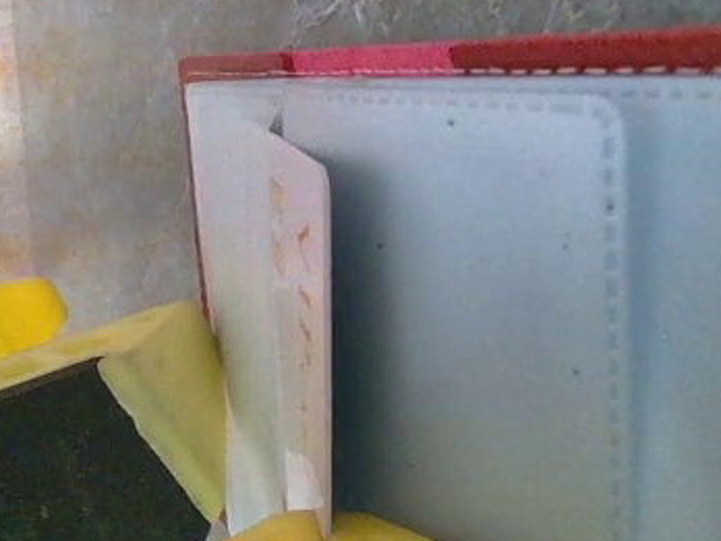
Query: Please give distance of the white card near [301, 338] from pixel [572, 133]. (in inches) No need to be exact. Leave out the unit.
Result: 2
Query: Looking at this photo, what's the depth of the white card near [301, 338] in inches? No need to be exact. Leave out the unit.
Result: 4
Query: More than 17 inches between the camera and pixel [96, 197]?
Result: nope
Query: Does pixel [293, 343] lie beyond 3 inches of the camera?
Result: yep
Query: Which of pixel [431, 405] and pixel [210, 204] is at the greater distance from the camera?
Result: pixel [210, 204]
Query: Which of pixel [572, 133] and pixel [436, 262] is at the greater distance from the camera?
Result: pixel [436, 262]
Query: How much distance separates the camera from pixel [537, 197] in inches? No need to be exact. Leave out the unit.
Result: 3
